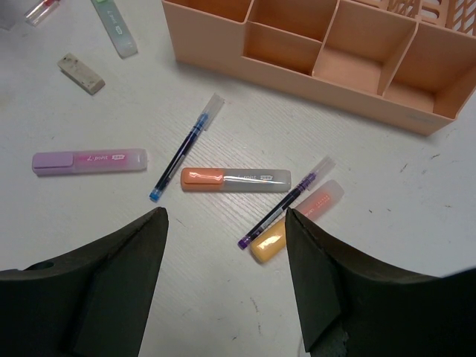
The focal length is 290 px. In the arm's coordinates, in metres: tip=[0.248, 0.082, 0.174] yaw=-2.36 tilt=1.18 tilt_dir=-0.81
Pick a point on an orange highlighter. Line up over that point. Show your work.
Orange highlighter: at (236, 177)
Where the gripper would land: (222, 242)
Offset right in the picture ≈ 0.013 m
Offset up in the picture ≈ 0.067 m
Picture right, in the arm's axes = (cos(yaw), sin(yaw)) = (cos(-2.36), sin(-2.36)) = (-0.710, -0.704)
Picture up, in the arm's axes = (-sin(yaw), cos(yaw)) = (0.704, -0.710)
Move = offset right * picture right + offset up * picture up = 0.013 * (-0.710, -0.704) + 0.067 * (0.704, -0.710) = (0.038, -0.057) m
Target = tip + move = (0.248, 0.082) + (0.038, -0.057) = (0.286, 0.025) m
Distance to move = sqrt(0.038^2 + (-0.057)^2) = 0.069 m
Lined up before the move (within 0.02 m)? 0.069 >= 0.02, so no
